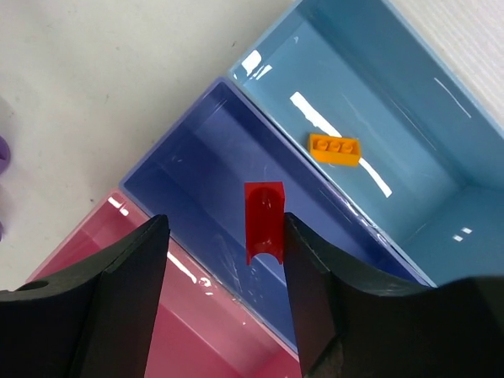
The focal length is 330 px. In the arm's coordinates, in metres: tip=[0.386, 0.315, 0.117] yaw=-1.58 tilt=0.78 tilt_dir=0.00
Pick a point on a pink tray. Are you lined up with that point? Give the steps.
Pink tray: at (206, 336)
Going straight down, the gripper lands at: (231, 194)
Offset right in the picture ~ -0.020 m
Offset up in the picture ~ -0.108 m
Picture right, in the arm's axes = (cos(yaw), sin(yaw)) = (cos(-1.58), sin(-1.58)) = (-0.009, -1.000)
Picture up, in the arm's axes = (-sin(yaw), cos(yaw)) = (1.000, -0.009)
Move = offset right * picture right + offset up * picture up = -0.020 * (-0.009, -1.000) + (-0.108) * (1.000, -0.009) = (-0.108, 0.021) m
New position = tip + move = (0.386, 0.315) + (-0.108, 0.021) = (0.278, 0.336) m
Length of the move = sqrt((-0.108)**2 + 0.021**2) = 0.110 m
Lined up (within 0.02 m)? 0.110 >= 0.02, so no
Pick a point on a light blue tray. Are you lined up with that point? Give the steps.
Light blue tray: at (341, 67)
Going straight down, the gripper lands at: (231, 194)
Offset right in the picture ~ 0.073 m
Offset up in the picture ~ 0.083 m
Picture right, in the arm's axes = (cos(yaw), sin(yaw)) = (cos(-1.58), sin(-1.58)) = (-0.009, -1.000)
Picture up, in the arm's axes = (-sin(yaw), cos(yaw)) = (1.000, -0.009)
Move = offset right * picture right + offset up * picture up = 0.073 * (-0.009, -1.000) + 0.083 * (1.000, -0.009) = (0.082, -0.074) m
New position = tip + move = (0.386, 0.315) + (0.082, -0.074) = (0.468, 0.241) m
Length of the move = sqrt(0.082**2 + (-0.074)**2) = 0.110 m
Lined up (within 0.02 m)? 0.110 >= 0.02, so no
